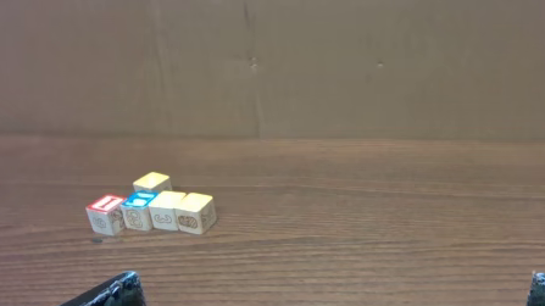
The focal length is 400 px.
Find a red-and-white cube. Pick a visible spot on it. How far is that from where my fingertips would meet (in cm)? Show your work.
Where the fingertips would meet: pixel (332, 295), depth: about 9.5 cm
Red-and-white cube: pixel (105, 212), depth: about 41.1 cm
Ahead = object depth - fingertip depth = 41.1 - 9.5 = 31.6 cm
Right of the fingertips: about -23.8 cm
Down from the fingertips: about 3.1 cm
Distance = sqrt(ahead^2 + right^2 + down^2) = sqrt(31.6^2 + (-23.8)^2 + 3.1^2) = 39.7 cm
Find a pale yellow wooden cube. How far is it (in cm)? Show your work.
Position in the image: (196, 216)
Edge pixels: (196, 193), (196, 233)
Span in the image = 233 - 193 = 40 px
Real span: about 4.3 cm
Depth = focal length * real span / span in the image = 400 * 4.3 / 40 = 43.0 cm
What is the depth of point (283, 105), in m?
0.625
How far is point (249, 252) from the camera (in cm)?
39.2
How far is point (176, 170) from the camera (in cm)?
55.4
